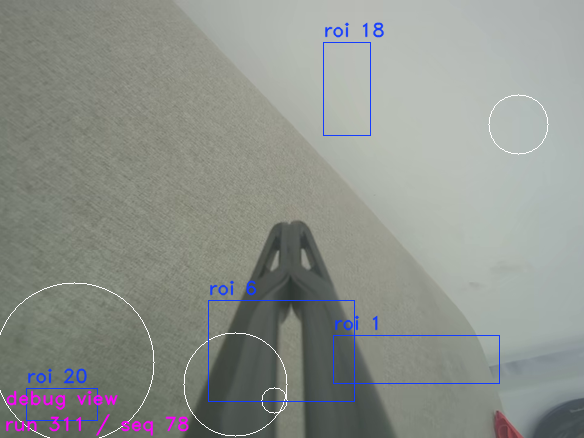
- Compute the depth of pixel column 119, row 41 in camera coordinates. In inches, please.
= 9.6
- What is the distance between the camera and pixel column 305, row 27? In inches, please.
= 20.1
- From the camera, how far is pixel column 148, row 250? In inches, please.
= 7.0
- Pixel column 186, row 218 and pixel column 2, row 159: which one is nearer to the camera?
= pixel column 2, row 159
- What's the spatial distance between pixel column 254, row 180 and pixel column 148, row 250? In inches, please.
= 5.0
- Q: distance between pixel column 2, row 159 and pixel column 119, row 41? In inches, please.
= 6.1
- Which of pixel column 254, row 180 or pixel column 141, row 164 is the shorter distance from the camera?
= pixel column 141, row 164
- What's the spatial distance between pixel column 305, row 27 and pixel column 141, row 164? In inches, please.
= 17.7
